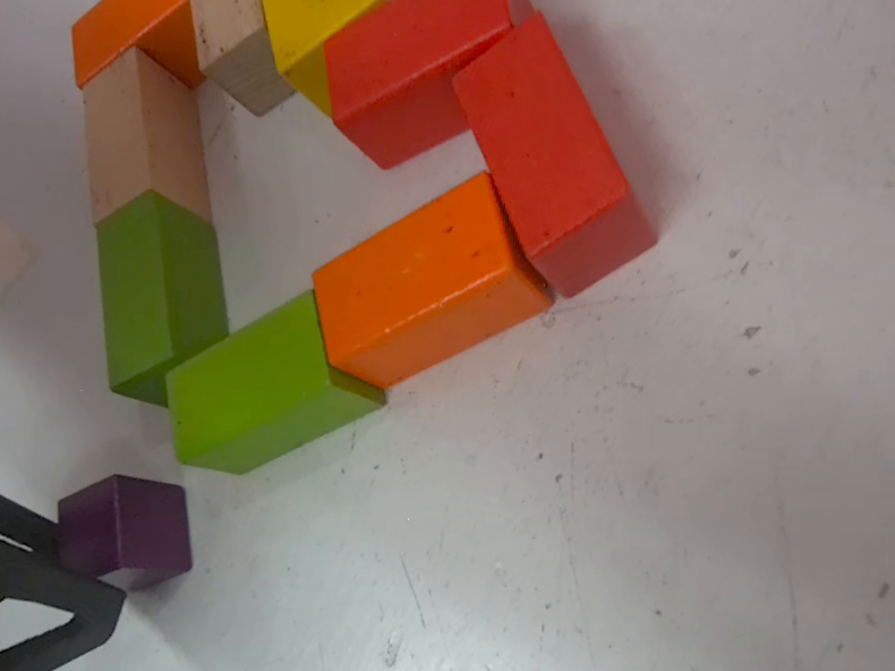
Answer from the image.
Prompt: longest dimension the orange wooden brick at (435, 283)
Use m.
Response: 0.061 meters

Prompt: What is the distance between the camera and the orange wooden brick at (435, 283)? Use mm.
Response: 207 millimeters

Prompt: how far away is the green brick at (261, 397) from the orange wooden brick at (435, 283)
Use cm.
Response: 6.5 centimeters

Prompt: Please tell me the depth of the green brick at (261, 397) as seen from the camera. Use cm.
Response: 23.0 centimeters

